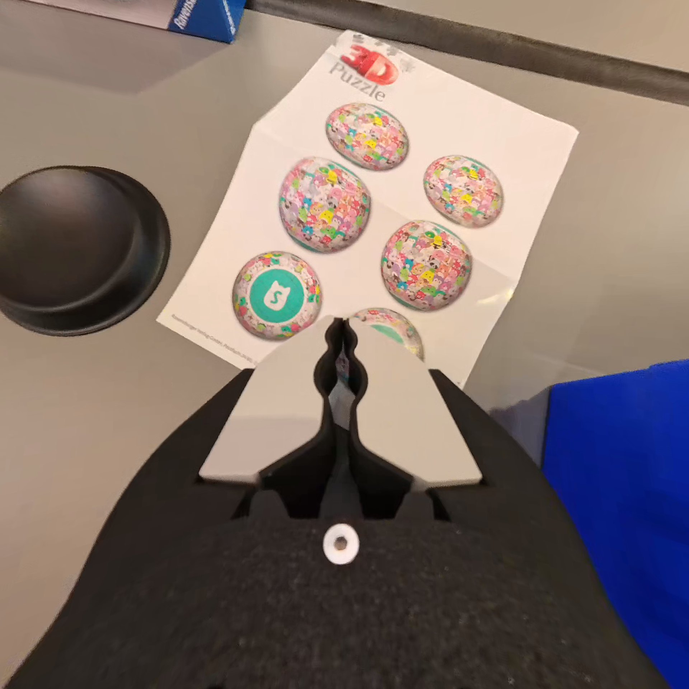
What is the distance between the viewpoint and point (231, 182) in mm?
157

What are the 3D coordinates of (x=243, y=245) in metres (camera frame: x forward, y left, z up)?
(0.152, 0.053, 0.052)

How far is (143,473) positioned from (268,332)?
88 millimetres

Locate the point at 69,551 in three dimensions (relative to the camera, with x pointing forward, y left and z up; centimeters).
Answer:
(12.7, 12.1, -9.1)

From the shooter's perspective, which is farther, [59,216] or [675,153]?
[675,153]

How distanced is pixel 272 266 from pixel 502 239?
123 millimetres

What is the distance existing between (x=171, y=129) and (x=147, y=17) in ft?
0.228

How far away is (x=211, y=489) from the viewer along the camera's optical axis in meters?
0.061

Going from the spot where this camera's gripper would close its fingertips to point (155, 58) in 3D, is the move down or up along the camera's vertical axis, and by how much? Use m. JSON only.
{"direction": "up", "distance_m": 0.155}

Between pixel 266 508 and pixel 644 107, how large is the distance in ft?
0.929

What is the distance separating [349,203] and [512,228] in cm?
9.0

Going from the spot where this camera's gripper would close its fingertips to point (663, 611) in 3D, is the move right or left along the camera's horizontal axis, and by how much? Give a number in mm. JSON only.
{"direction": "right", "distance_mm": 83}

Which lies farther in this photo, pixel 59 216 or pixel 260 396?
pixel 59 216

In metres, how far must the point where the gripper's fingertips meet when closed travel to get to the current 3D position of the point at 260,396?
0.069

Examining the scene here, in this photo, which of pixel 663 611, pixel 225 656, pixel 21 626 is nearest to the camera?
pixel 225 656

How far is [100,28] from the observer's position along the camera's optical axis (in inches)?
6.66

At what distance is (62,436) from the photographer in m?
0.134

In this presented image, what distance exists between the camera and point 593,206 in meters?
0.160

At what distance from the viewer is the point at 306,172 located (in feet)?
0.518

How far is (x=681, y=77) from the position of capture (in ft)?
0.575

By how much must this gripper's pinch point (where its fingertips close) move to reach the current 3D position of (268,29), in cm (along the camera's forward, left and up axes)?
(3.0, 4.4, 17.8)

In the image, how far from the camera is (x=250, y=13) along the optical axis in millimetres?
174

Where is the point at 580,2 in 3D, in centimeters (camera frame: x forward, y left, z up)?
(18.2, -14.9, 21.6)

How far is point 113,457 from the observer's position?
5.26 inches

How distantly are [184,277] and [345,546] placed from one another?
0.145 meters

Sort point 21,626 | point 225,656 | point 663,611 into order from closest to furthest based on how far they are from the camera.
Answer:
point 225,656
point 663,611
point 21,626

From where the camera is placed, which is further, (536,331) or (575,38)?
(575,38)
